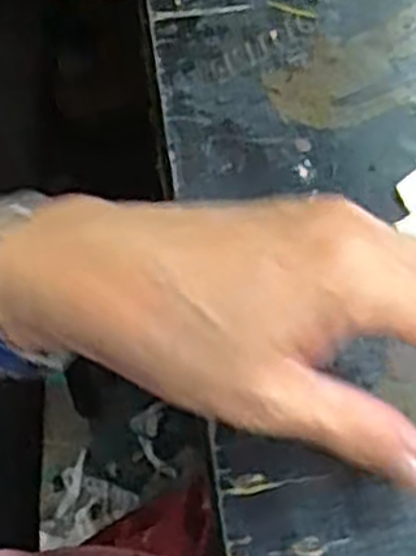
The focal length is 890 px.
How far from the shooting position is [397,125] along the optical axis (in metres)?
0.409

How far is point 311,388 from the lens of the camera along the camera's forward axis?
0.257 meters

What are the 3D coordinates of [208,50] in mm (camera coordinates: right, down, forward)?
(1, -110, 429)

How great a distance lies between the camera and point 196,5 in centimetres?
44.3

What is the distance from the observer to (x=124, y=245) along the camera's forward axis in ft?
0.866

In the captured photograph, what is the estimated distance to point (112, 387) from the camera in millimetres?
1114

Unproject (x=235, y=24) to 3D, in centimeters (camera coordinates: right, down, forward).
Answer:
(1.4, -12.5, 43.6)

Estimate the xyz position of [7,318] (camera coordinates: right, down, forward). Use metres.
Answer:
(-0.058, 0.012, 0.268)

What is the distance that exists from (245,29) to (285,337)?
0.230m

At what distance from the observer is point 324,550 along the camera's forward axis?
330 millimetres

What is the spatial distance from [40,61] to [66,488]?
0.555 metres

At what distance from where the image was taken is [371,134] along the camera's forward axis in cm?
40.8

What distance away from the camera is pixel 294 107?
1.357 feet

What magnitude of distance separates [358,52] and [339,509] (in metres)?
0.220

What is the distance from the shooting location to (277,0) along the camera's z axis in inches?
17.32

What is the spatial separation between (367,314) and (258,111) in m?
0.187
